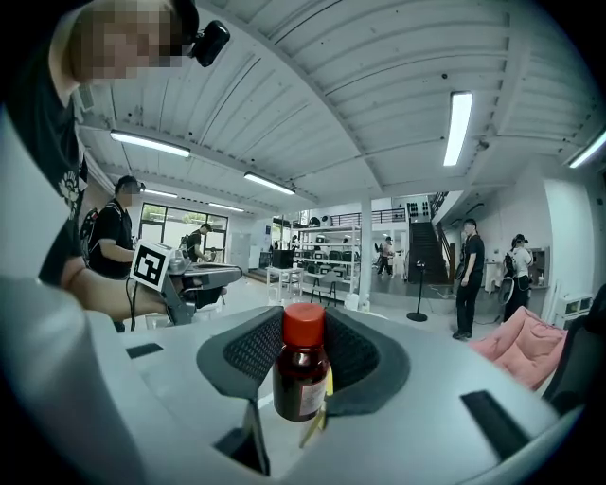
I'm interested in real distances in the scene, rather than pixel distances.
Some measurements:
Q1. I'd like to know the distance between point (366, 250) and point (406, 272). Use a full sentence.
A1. The distance from point (366, 250) to point (406, 272) is 255 cm.

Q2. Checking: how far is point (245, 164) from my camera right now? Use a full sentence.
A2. The distance from the camera to point (245, 164) is 261 cm.

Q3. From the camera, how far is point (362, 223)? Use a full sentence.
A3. The image puts point (362, 223) at a depth of 346 cm.

